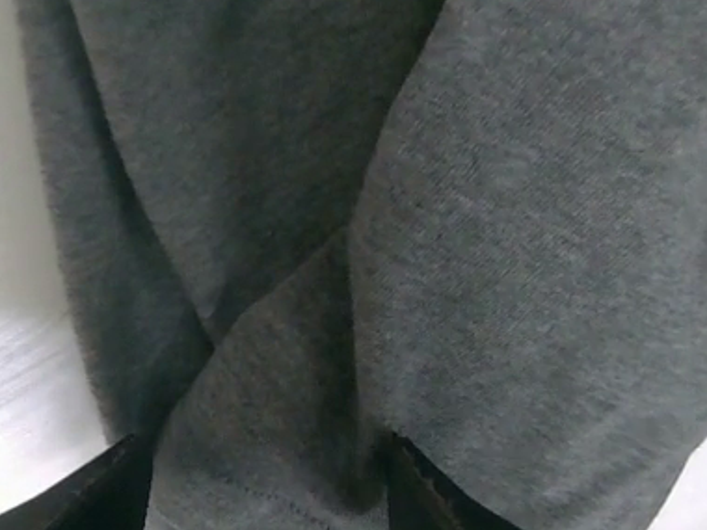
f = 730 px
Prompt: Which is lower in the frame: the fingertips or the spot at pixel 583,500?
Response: The spot at pixel 583,500.

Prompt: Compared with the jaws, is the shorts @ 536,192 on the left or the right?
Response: Right.

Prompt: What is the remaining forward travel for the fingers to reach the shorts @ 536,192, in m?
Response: 0.029 metres.

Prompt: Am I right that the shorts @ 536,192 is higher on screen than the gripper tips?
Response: Yes.

